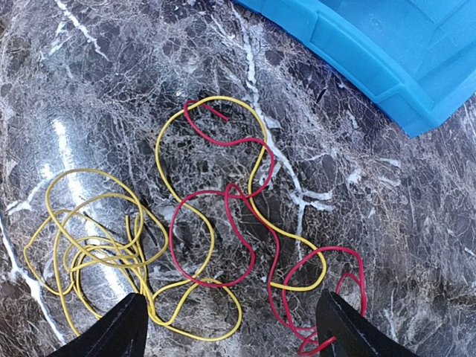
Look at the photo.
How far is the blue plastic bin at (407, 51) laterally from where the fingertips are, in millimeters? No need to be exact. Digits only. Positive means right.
184
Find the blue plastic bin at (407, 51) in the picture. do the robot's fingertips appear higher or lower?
lower
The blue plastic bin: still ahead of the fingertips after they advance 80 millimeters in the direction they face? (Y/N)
Y
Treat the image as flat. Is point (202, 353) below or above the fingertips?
below
